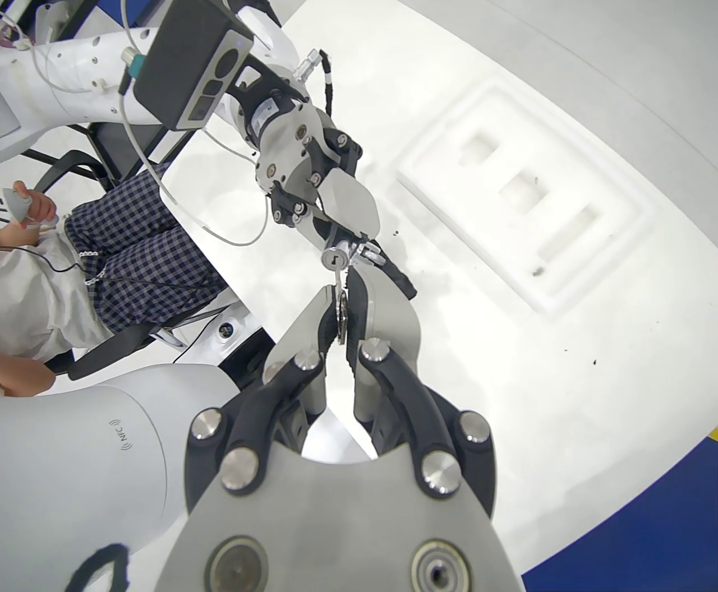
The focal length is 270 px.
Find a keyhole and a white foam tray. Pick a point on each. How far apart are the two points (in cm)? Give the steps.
Keyhole: at (334, 259), depth ≈ 17.0 cm
White foam tray: at (528, 206), depth ≈ 37.0 cm
Gap across the image ≈ 28.2 cm
Depth gap = 37.0 - 17.0 = 20.0 cm
Distance = √(gap across the image² + depth gap²) = √(28.2² + 20.0²) = 34.6 cm
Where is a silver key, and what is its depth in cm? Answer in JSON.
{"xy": [338, 299], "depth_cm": 11.8}
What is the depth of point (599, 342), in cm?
36.3
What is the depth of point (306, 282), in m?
0.482
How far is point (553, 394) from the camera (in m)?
0.376
